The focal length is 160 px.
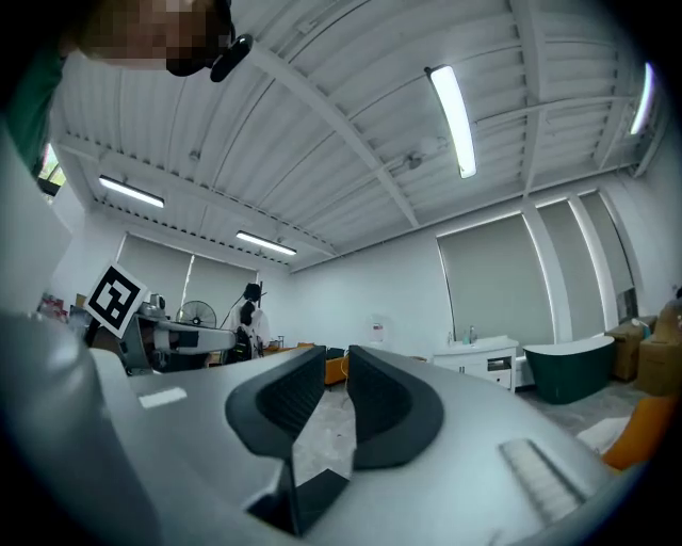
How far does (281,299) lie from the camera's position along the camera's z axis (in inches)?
171.43

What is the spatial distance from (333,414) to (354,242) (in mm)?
2947

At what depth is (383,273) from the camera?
2957mm

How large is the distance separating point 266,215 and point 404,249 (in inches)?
98.00

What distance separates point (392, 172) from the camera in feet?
5.734

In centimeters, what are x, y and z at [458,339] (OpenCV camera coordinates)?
(182.8, 107.8, 189.7)

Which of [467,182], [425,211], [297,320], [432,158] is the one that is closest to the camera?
[432,158]

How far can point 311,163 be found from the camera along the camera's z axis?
1657mm

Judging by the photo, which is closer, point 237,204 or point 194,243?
point 237,204

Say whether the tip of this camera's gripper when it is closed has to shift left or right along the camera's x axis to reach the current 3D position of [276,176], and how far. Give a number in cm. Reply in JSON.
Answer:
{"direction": "left", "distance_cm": 72.2}

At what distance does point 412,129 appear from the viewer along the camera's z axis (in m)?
1.210

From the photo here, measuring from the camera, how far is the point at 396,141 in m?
1.362

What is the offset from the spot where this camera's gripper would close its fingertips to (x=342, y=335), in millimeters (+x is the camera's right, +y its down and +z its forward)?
(169, 1363, 3032)

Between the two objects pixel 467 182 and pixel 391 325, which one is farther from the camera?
pixel 391 325

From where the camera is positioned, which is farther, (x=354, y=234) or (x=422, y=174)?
(x=354, y=234)

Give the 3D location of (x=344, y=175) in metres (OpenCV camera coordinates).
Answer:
(0.126, -1.134, 1.837)

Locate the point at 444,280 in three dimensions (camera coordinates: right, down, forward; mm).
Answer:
(1736, 228, 2231)

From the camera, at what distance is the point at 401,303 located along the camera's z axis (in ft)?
8.482

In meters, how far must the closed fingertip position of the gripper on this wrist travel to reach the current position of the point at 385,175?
1.901

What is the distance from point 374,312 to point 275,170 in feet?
8.993

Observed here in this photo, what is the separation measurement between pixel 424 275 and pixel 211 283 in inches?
176.79

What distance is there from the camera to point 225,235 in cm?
300.4

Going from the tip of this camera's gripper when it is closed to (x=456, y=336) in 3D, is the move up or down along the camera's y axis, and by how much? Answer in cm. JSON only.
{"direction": "down", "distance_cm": 98.4}

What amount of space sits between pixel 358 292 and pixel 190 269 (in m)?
3.816

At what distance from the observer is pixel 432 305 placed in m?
2.261

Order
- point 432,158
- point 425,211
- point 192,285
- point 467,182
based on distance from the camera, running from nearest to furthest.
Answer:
point 432,158, point 467,182, point 425,211, point 192,285

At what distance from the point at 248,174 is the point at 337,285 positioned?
2.703 m
